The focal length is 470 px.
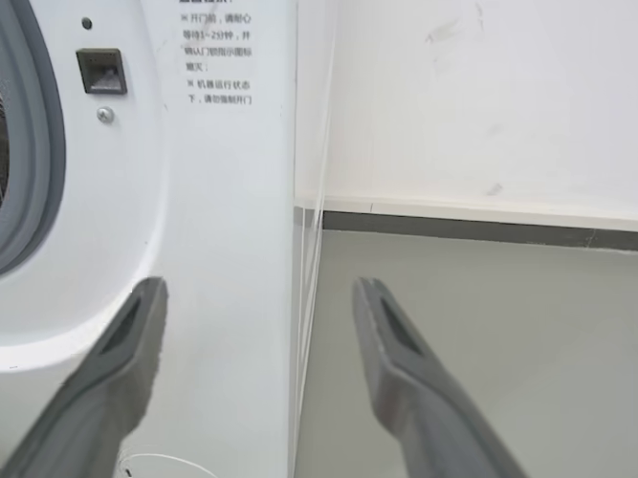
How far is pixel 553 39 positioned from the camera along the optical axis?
73.6 centimetres

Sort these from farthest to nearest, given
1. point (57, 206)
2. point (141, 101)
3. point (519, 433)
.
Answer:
1. point (519, 433)
2. point (57, 206)
3. point (141, 101)

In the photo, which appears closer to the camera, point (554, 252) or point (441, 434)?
point (441, 434)

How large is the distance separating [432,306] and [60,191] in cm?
63.8

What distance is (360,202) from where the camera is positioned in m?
0.908

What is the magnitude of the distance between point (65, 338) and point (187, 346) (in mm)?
109

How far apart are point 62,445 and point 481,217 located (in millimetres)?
897

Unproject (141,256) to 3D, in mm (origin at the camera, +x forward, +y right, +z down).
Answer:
(280, -111, 10)

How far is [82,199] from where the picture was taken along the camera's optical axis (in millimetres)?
271

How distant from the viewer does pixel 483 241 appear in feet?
3.083

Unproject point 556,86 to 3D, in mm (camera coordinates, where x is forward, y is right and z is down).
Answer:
(772, 355, -231)

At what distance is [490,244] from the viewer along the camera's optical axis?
93.1 cm

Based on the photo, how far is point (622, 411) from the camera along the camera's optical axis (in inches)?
25.47

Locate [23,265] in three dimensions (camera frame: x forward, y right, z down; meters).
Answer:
(0.309, -0.211, 0.018)

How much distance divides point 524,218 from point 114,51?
81.7 centimetres

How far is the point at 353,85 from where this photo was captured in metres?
0.797

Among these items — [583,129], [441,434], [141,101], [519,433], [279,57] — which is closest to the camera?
[441,434]

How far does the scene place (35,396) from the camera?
36.9cm

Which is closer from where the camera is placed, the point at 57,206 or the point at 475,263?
the point at 57,206

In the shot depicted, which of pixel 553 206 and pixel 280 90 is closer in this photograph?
pixel 280 90

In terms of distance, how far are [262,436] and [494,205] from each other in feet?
2.181

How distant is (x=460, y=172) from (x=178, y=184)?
0.710 meters

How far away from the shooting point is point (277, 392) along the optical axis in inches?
13.24
